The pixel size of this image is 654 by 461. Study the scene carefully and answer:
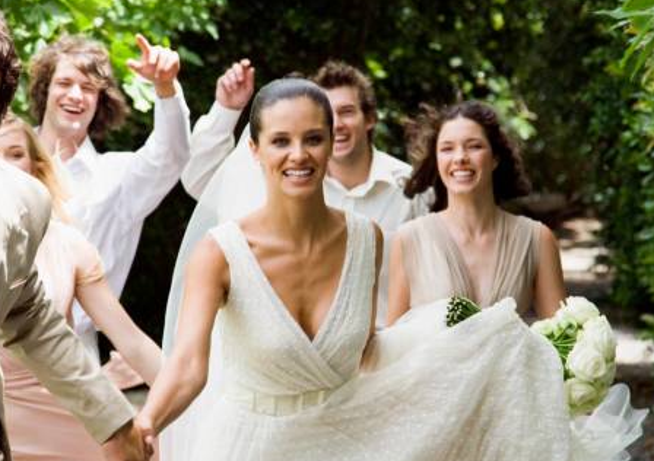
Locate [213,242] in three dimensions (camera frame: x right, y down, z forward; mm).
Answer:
(-353, 39, 5350)

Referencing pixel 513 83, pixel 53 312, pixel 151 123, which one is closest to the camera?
pixel 53 312

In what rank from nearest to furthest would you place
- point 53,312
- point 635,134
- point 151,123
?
point 53,312 → point 635,134 → point 151,123

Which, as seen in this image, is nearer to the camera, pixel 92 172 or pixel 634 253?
pixel 92 172

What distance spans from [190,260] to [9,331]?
75cm

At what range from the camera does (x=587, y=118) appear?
19561 mm

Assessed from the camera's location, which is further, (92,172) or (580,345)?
(92,172)

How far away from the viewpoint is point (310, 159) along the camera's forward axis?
5.30 metres

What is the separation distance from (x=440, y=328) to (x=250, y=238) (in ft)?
2.32

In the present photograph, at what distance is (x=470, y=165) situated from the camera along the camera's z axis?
265 inches

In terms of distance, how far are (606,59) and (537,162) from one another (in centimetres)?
1200

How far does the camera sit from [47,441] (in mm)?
6640

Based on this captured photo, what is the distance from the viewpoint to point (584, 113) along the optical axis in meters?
19.7

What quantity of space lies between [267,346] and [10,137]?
1.84 metres

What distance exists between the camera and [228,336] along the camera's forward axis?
17.6 ft

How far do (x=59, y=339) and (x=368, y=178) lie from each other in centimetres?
315

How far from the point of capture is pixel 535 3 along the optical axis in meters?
20.3

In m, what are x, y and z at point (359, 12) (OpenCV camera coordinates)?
(0.35, -2.31, 18.14)

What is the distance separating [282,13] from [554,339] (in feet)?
39.7

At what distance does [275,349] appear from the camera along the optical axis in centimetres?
524

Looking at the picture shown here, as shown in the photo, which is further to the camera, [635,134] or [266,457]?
[635,134]

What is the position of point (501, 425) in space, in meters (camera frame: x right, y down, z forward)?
(0.55, 0.61, 5.39)

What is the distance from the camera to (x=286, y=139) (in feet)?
17.4
